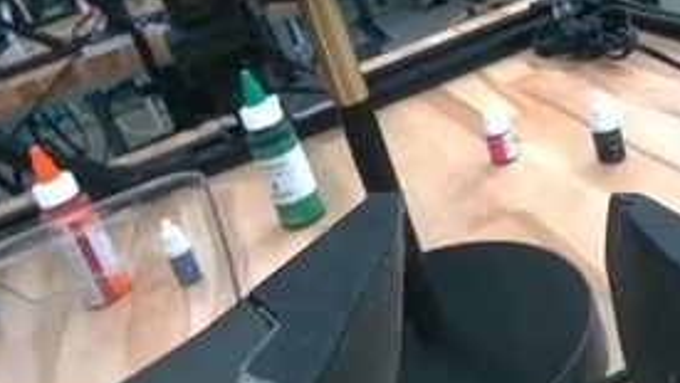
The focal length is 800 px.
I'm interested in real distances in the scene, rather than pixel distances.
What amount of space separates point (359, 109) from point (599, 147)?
25.8 cm

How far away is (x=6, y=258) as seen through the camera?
727 mm

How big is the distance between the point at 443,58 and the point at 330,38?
1.638 ft

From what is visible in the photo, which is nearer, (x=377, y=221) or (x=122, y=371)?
(x=377, y=221)

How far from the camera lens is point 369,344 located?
0.081m

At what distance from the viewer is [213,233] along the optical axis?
2.130ft

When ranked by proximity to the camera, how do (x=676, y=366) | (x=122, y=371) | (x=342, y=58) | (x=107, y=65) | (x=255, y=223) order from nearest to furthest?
(x=676, y=366)
(x=342, y=58)
(x=122, y=371)
(x=255, y=223)
(x=107, y=65)

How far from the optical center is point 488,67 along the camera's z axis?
79.1cm

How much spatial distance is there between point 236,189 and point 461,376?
0.402m

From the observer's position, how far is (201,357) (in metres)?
0.066

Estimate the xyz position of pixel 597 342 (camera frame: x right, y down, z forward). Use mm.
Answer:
(111, 65, 343)

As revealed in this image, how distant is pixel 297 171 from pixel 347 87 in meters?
0.262

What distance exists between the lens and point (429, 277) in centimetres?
39.0

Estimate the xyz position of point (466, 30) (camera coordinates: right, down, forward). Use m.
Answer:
(0.133, -0.169, 0.828)

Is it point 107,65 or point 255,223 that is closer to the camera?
point 255,223

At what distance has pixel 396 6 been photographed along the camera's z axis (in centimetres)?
469.4

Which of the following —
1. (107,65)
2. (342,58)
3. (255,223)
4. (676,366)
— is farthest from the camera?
(107,65)

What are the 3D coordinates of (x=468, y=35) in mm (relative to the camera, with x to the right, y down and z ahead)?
(135, -163, 825)

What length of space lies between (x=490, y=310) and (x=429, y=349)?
0.115 feet

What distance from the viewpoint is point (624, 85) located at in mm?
632

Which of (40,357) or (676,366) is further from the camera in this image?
(40,357)

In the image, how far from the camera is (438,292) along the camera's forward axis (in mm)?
410
